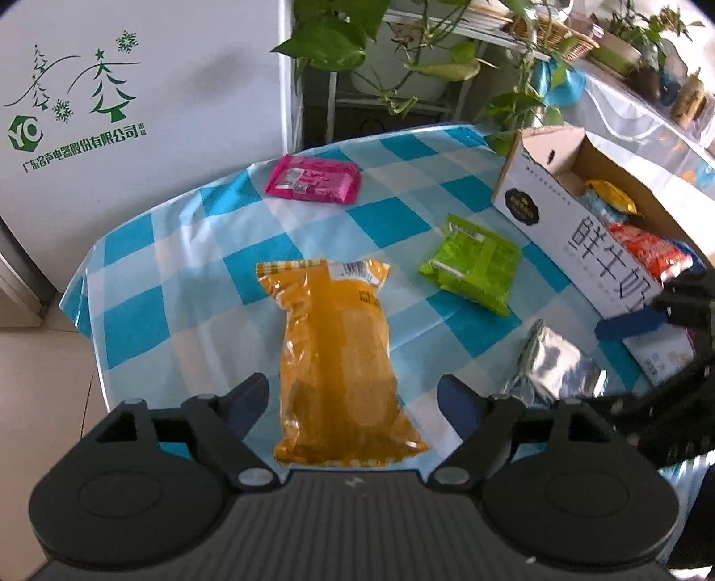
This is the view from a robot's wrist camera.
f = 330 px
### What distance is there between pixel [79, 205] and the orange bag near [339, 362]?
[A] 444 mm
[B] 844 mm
A

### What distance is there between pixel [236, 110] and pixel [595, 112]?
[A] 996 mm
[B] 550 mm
B

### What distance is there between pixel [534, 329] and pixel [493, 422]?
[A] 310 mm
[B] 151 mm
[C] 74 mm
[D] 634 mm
B

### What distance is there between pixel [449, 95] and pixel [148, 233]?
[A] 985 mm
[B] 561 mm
B

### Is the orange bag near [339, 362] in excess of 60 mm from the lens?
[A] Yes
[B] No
A

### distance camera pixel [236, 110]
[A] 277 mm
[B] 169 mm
A

